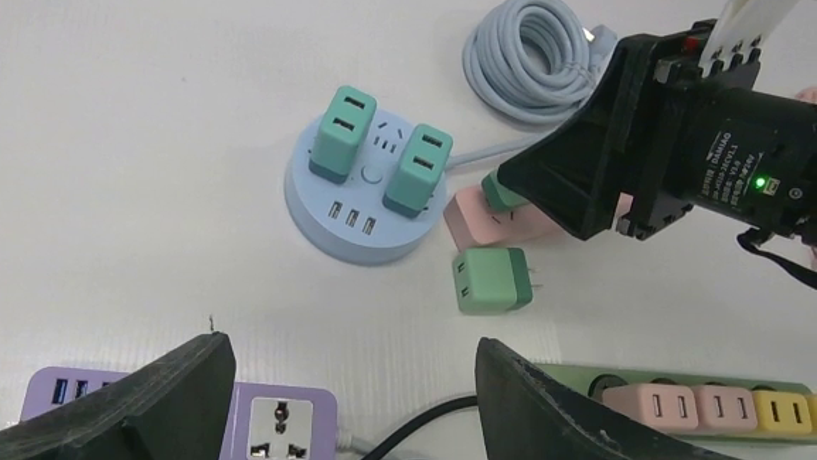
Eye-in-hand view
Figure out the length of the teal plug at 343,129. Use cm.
5.6 cm
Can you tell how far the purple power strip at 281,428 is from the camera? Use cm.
30.0 cm
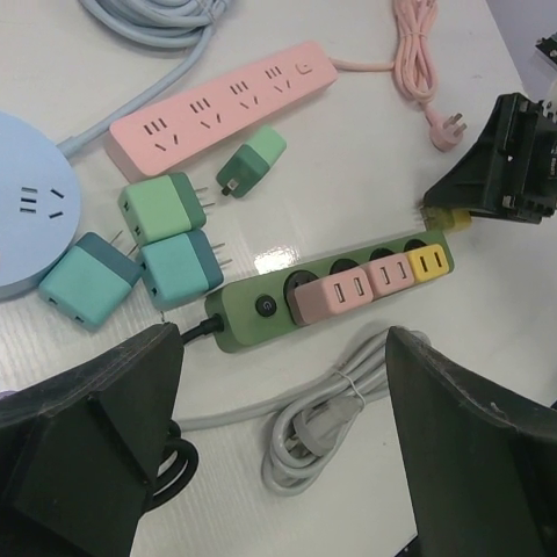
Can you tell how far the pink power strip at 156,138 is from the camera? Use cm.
30.8 cm
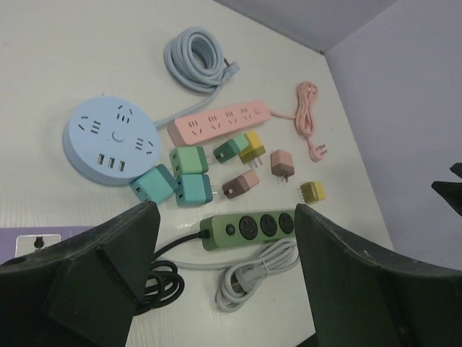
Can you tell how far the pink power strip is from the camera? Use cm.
41.4 cm
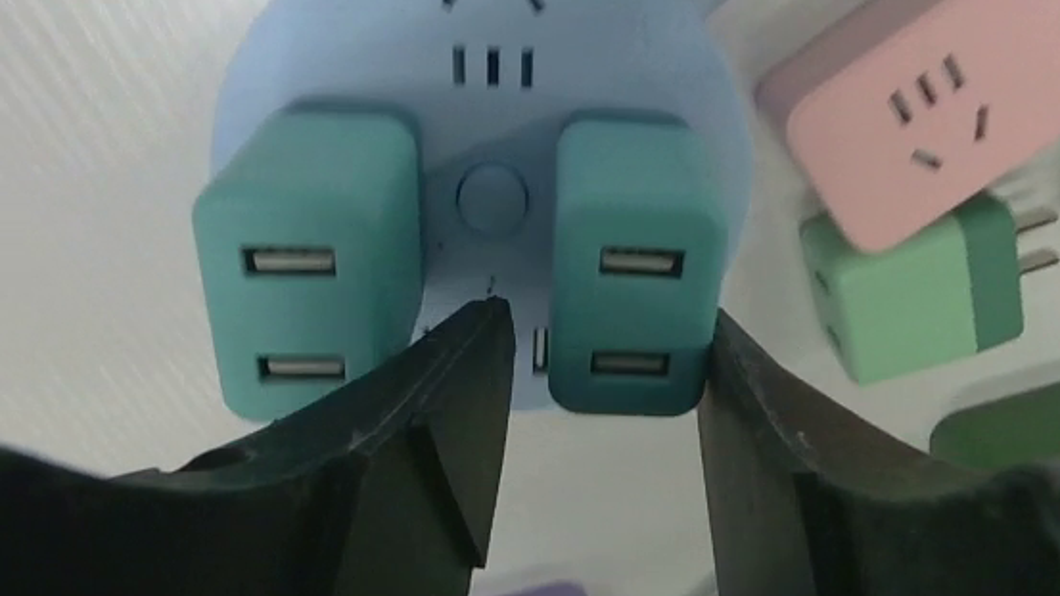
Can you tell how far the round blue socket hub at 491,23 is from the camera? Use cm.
13.7 cm
